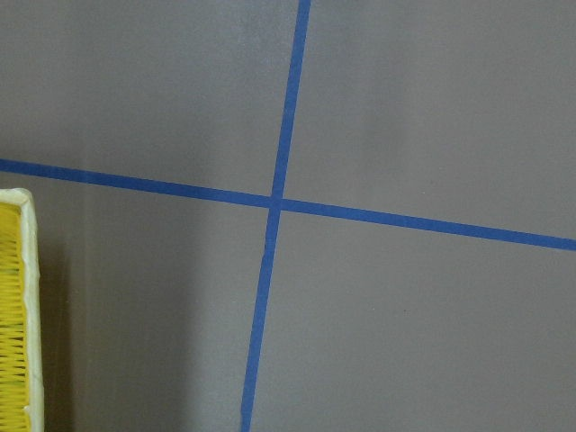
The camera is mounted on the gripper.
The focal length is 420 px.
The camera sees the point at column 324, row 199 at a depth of 361 mm.
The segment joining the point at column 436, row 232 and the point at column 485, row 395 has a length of 158 mm.
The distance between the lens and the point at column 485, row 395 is 379 mm.
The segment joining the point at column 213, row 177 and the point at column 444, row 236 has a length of 210 mm.
